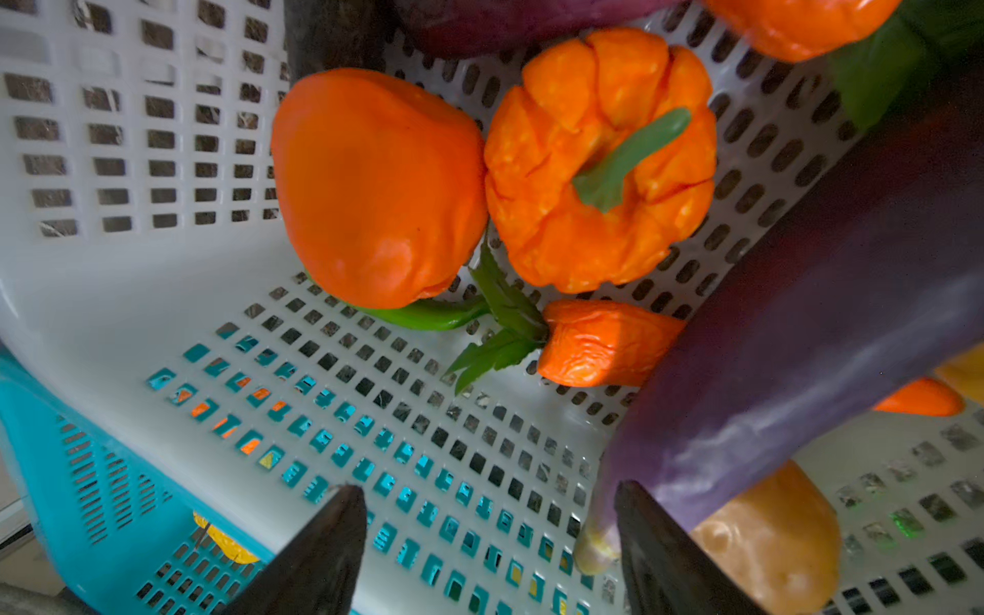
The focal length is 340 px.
the eggplant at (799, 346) or the white basket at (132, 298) nearest fingertips ... the eggplant
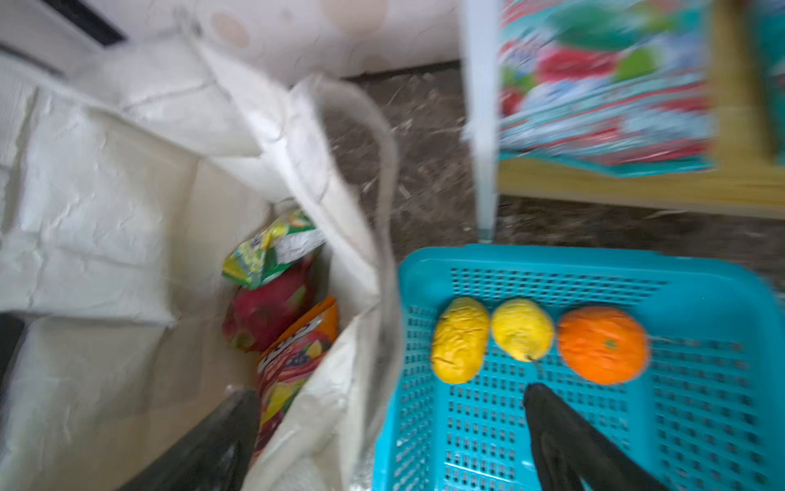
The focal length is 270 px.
the orange packet at (297, 353) or the pink dragon fruit at (268, 310) nearest fingertips ... the orange packet
